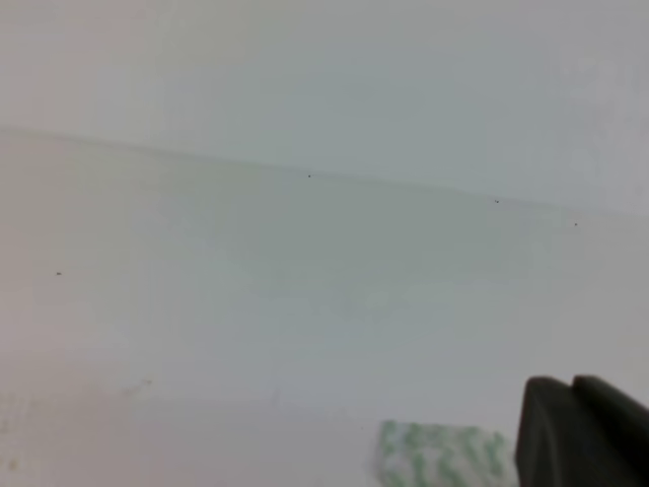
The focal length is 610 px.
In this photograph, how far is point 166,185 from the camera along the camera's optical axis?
48.3 centimetres

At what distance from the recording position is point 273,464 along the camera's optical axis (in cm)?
29.0

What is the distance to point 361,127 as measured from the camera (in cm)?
50.9

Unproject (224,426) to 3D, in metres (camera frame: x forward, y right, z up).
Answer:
(0.306, -0.044, -0.082)

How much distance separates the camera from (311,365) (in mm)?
351

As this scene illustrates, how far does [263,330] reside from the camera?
369 mm

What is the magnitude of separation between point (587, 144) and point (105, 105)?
15.29 inches

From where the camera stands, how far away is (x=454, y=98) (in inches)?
19.39

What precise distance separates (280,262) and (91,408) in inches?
6.55

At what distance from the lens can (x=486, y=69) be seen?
1.573 ft

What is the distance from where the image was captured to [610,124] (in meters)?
0.485

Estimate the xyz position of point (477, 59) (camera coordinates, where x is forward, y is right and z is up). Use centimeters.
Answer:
(47.6, 12.5, 15.5)

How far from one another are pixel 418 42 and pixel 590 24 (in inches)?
4.87

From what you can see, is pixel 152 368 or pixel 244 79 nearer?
pixel 152 368

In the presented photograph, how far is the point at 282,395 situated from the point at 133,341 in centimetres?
9.0

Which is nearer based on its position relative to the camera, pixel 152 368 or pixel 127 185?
pixel 152 368
